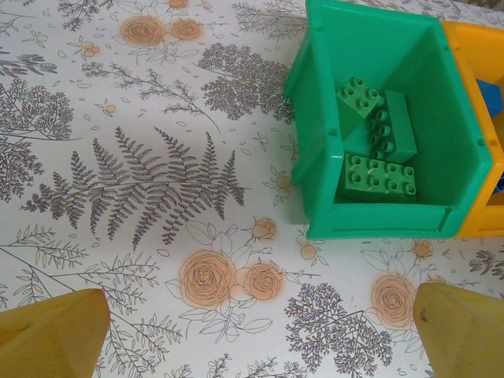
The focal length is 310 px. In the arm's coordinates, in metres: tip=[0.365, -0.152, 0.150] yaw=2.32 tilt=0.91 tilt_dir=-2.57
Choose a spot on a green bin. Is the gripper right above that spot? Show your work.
Green bin: pixel (378, 228)
Where the gripper would land: (217, 318)
Gap right in the picture ~ 0.112 m
Gap up in the picture ~ 0.060 m
Picture right, in the arm's axes = (cos(yaw), sin(yaw)) = (cos(2.32), sin(2.32)) = (-0.681, 0.732)
Picture up, in the arm's axes = (-sin(yaw), cos(yaw)) = (-0.732, -0.681)
Move = gap right * picture right + gap up * picture up = 0.112 * (-0.681, 0.732) + 0.060 * (-0.732, -0.681) = (-0.120, 0.041) m
Target = tip + move = (0.365, -0.152) + (-0.120, 0.041) = (0.245, -0.111) m
Length of the move = sqrt((-0.120)**2 + 0.041**2) = 0.127 m
Lined up (within 0.02 m)? 0.127 >= 0.02, so no
